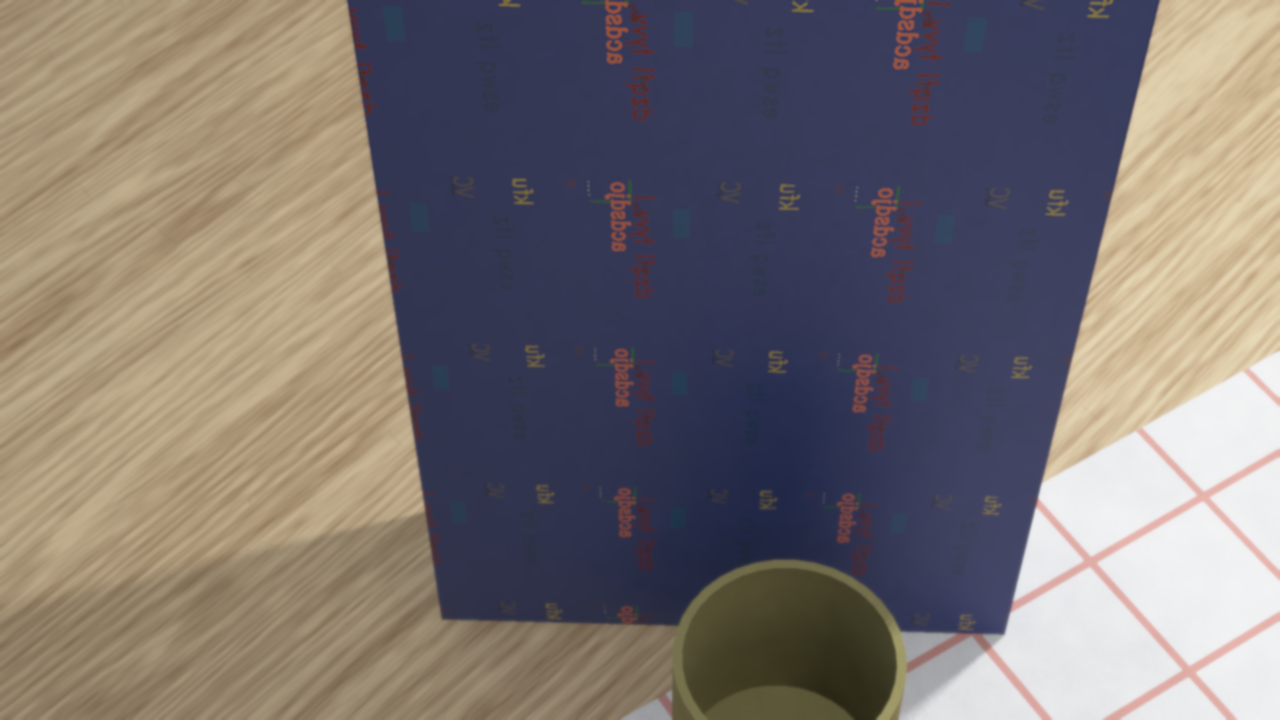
How far does the spot at (405,457) lie from the point of view of this shot?

0.81 m.

If you stretched a string from the spot at (1165,32) straight to the spot at (405,457), how long would it be?

0.40 m.

Tell me the distance between the camera and the spot at (519,566).

0.73 m.

the spot at (1053,460) vs the spot at (458,223), which is further away

The spot at (1053,460).

Judge whether the spot at (1165,32) lies more than 1.2 m away from the camera.

No.

Quick one: depth of the spot at (660,289)?

0.62 m.

Is the spot at (439,367) more than 0.4 m from where the picture was taken?

Yes.

How far is the spot at (1053,460) to the spot at (458,223)?

0.31 m.

